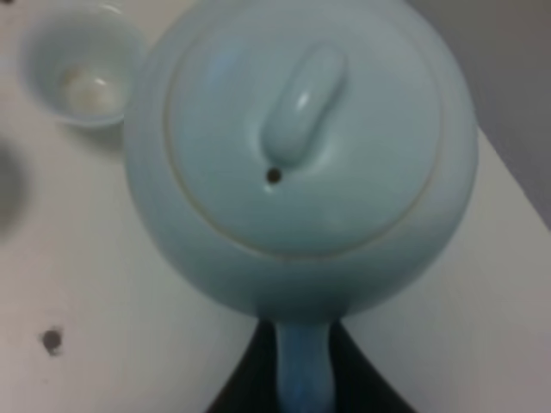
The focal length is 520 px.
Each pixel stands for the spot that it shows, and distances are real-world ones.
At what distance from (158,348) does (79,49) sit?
13.6 cm

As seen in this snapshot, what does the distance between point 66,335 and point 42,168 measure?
0.253 feet

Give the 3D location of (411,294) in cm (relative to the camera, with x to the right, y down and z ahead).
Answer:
(7.3, 4.5, 28.0)

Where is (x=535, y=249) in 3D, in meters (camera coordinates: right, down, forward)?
(0.154, 0.023, 0.309)

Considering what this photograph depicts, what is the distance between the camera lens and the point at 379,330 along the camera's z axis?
0.270m

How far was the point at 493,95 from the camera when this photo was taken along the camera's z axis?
14.54 inches

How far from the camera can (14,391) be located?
217 mm

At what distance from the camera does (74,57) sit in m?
0.228

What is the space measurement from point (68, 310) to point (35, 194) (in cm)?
5.5

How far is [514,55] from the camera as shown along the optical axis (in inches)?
13.87

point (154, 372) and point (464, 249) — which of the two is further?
point (464, 249)

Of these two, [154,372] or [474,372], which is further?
[474,372]

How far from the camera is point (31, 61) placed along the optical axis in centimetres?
21.3

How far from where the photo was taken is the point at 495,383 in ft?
0.922

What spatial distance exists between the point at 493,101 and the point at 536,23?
5.8 cm

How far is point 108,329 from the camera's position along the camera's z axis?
0.233 meters
